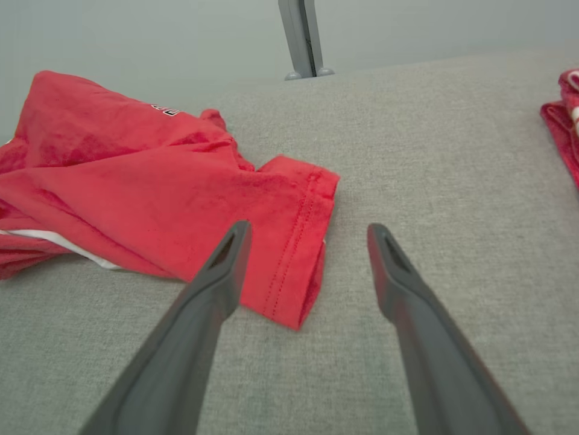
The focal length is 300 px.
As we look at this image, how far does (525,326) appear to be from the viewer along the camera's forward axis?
0.416ft

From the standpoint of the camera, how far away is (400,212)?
179 millimetres

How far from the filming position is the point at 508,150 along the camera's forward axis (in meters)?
0.192

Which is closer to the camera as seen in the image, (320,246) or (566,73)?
(320,246)

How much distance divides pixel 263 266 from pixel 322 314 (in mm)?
40

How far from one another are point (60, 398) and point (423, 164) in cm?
26.0

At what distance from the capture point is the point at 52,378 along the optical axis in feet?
0.565

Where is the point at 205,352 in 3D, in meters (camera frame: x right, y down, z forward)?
(-0.020, 0.031, 0.070)

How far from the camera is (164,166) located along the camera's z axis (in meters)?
0.195

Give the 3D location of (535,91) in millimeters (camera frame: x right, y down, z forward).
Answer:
(210, -108, 230)

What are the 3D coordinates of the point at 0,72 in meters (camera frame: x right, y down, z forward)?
(-0.714, -0.358, 0.735)

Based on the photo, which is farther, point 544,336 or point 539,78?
point 539,78

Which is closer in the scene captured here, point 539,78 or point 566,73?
point 566,73

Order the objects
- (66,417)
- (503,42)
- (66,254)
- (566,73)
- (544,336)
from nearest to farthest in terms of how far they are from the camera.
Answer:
(544,336) → (66,417) → (566,73) → (66,254) → (503,42)

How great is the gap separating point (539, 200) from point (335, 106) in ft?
0.608

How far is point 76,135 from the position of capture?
230 mm

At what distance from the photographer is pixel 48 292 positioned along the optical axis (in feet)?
0.692

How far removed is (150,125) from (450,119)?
234mm

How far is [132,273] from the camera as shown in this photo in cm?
20.1

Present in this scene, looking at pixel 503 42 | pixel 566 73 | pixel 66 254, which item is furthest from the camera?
pixel 503 42

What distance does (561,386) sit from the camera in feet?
0.363

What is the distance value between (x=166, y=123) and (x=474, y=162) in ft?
0.741

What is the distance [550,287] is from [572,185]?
76 mm
